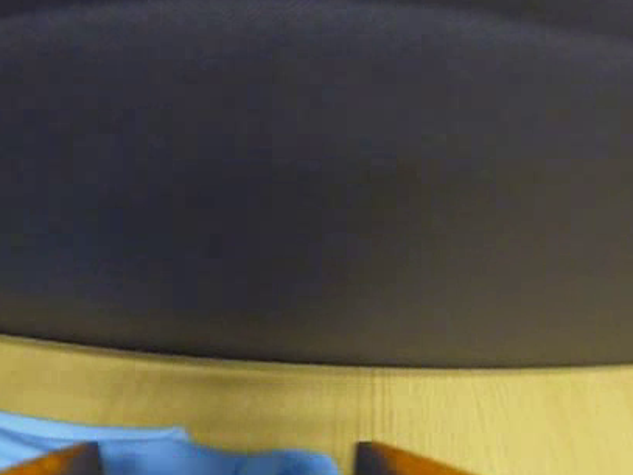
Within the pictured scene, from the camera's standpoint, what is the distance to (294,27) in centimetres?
16.5

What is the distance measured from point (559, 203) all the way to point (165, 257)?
8.02 inches

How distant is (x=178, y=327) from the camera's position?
30.2cm

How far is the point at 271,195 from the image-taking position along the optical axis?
0.222 meters

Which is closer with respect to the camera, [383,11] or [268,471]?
[383,11]

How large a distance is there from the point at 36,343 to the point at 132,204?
0.644 feet

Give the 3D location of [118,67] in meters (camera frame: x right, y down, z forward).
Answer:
(-0.075, -0.077, 0.174)

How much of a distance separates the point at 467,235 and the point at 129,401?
0.770 ft

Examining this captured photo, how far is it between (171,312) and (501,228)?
0.197m

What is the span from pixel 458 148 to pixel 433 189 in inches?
1.01

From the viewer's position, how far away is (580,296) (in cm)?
27.2

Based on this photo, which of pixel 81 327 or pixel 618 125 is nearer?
pixel 618 125

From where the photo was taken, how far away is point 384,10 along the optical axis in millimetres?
159

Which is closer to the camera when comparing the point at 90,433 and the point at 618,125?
the point at 618,125

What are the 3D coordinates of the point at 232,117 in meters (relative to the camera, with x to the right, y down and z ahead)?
(-0.033, -0.055, 0.193)

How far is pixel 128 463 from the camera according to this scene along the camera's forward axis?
0.230 meters

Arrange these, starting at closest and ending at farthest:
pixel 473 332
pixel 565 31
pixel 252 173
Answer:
pixel 565 31, pixel 252 173, pixel 473 332

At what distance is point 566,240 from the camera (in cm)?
24.0

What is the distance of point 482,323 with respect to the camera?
29.1 centimetres

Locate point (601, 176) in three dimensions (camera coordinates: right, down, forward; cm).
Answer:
(13.9, -3.4, 20.9)

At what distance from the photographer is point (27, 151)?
7.88 inches

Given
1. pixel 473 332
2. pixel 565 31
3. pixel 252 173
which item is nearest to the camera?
pixel 565 31

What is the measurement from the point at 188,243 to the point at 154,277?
3.9 centimetres
